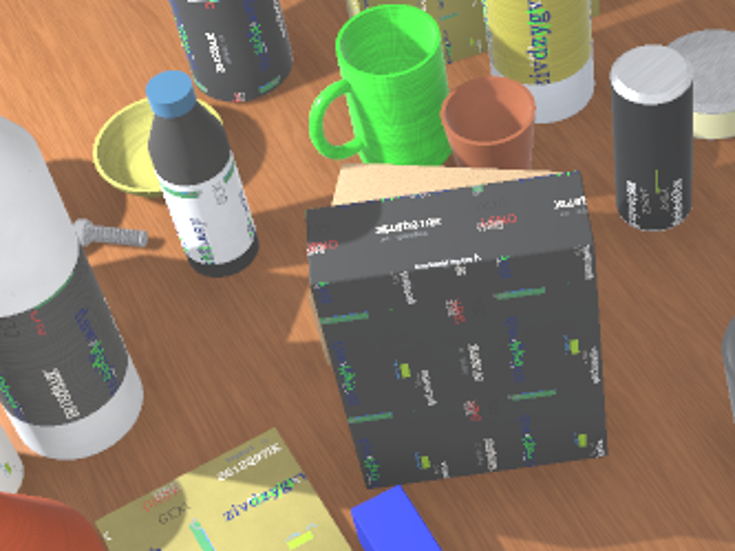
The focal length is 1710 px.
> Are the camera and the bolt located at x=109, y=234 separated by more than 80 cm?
Yes
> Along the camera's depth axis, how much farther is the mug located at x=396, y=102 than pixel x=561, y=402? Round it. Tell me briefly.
Roughly 16 cm.
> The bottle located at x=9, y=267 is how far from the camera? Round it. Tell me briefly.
The depth is 99 cm.
